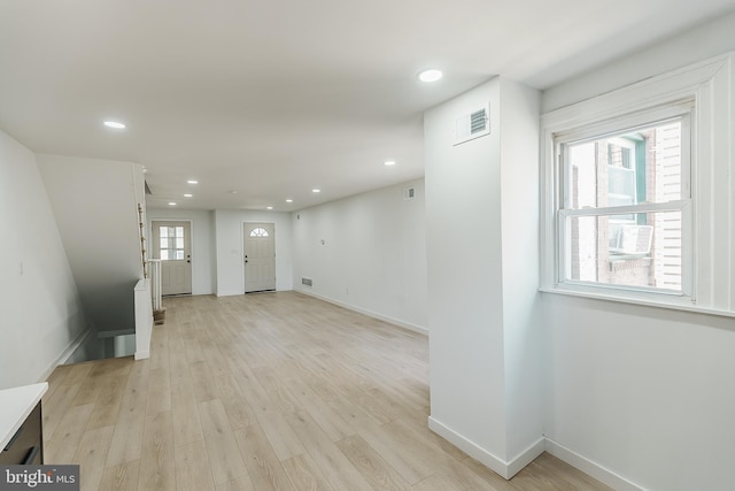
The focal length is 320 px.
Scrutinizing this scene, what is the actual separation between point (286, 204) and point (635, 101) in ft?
22.9

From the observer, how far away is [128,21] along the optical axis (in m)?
1.35

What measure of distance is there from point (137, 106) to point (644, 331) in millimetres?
3458

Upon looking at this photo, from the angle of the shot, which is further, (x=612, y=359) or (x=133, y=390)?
(x=133, y=390)

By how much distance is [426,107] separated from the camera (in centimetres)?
232

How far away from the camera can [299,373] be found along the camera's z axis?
3502 mm

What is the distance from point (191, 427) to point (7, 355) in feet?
5.62

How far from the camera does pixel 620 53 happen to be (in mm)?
1688

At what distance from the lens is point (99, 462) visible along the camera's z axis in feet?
6.75

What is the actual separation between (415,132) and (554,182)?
125 centimetres

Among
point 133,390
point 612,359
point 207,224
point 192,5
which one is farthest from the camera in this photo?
point 207,224

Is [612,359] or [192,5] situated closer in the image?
[192,5]

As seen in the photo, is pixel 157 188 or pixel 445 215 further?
pixel 157 188

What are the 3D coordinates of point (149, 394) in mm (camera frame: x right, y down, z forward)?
(-2083, 1429, 3021)

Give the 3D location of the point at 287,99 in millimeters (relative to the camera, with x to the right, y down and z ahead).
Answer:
(-544, -995, 2152)

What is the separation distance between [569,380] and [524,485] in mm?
683

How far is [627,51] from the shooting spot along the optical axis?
1667 mm

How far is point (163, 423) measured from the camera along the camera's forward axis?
2.53 m

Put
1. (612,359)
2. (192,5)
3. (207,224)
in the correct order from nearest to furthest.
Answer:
(192,5) < (612,359) < (207,224)

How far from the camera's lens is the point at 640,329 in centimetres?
171

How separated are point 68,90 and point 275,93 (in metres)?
1.25

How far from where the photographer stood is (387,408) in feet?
8.98

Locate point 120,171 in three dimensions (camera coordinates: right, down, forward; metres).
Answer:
(-2.88, -0.86, 3.67)
